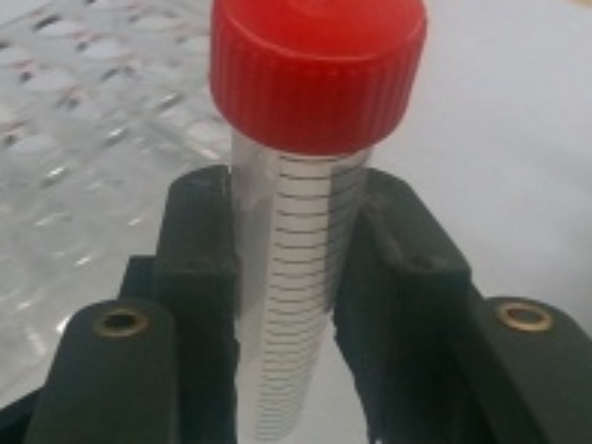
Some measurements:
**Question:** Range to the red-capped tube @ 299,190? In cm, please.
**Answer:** 6.7 centimetres

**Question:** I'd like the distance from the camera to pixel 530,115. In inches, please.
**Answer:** 12.6 inches

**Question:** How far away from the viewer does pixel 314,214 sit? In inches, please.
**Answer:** 2.8 inches

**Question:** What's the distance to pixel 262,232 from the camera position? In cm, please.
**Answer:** 7.2 centimetres

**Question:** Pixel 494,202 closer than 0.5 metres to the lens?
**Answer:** Yes

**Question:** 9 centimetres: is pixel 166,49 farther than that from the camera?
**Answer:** Yes

